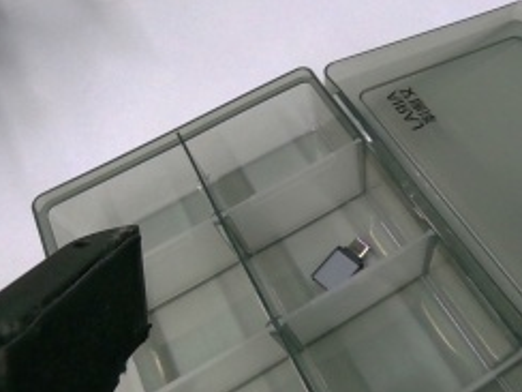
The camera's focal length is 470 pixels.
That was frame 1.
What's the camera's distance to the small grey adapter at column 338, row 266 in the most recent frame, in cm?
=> 19.6
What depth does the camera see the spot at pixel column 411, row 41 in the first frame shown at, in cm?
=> 22.8
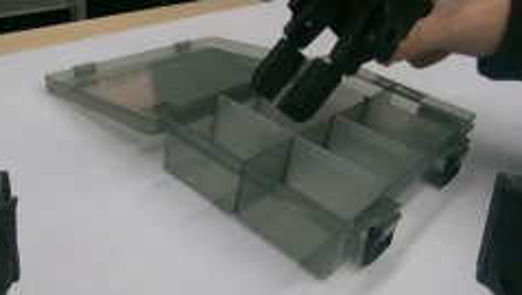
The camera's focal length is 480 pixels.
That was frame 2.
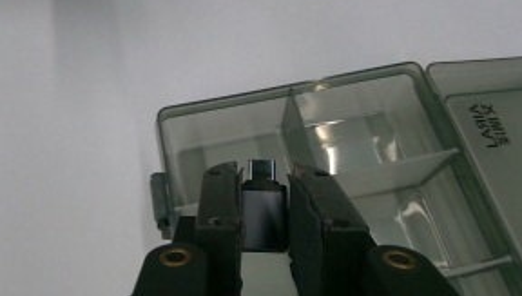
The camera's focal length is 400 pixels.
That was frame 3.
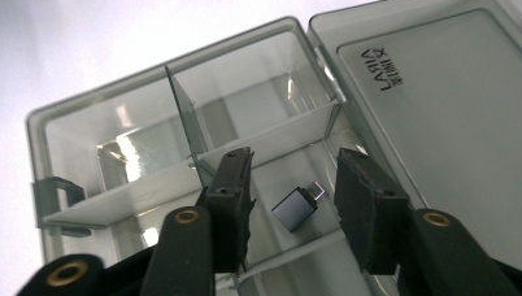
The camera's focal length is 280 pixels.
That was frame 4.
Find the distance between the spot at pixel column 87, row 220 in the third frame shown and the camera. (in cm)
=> 19.7
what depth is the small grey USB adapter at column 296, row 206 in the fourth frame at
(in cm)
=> 13.8
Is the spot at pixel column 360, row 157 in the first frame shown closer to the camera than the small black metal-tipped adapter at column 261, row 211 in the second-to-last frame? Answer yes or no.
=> no
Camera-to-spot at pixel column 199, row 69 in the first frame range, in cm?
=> 28.3
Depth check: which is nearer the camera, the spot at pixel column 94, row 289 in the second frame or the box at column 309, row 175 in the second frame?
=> spot at pixel column 94, row 289 in the second frame
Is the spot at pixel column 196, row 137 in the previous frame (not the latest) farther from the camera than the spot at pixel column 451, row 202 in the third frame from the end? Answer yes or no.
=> no
